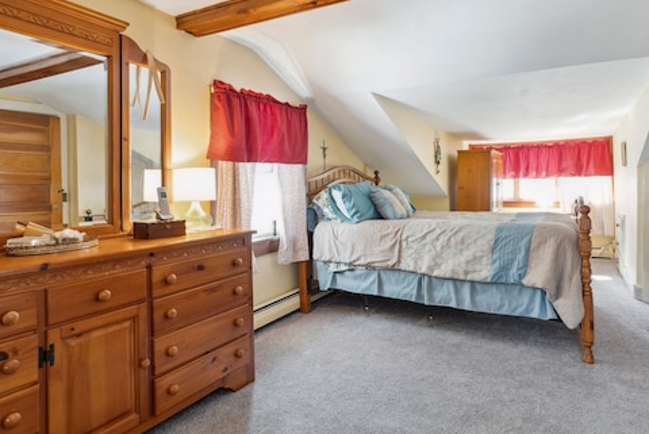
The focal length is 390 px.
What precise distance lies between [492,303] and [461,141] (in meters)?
3.87

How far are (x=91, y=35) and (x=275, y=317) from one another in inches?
90.1

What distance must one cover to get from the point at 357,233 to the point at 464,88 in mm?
1558

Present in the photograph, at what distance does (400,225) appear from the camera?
3.14 m

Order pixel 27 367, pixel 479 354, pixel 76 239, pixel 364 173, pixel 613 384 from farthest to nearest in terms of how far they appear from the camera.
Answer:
pixel 364 173
pixel 479 354
pixel 613 384
pixel 76 239
pixel 27 367

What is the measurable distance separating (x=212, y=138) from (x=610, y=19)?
8.41ft

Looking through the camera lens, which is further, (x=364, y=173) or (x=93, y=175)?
(x=364, y=173)

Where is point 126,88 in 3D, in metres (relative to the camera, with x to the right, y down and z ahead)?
(-1.06, -0.70, 2.19)

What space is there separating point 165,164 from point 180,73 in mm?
596

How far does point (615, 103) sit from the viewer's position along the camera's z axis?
3540mm

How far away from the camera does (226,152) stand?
273 cm

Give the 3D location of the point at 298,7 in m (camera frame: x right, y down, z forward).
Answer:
(-0.14, -1.16, 2.11)

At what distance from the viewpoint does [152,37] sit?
233 cm

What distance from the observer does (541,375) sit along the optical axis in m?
2.25

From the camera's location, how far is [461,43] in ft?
8.40

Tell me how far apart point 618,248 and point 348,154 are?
12.7 feet

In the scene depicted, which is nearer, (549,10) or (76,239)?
(76,239)

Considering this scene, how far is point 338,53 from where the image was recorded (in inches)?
116

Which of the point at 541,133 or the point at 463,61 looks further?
the point at 541,133

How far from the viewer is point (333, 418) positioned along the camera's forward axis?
6.46 feet

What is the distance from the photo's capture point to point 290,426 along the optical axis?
6.32 feet

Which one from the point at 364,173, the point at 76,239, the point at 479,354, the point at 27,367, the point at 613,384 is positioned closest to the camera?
the point at 27,367

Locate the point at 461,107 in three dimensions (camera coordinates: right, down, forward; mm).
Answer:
(1436, -1144, 3893)
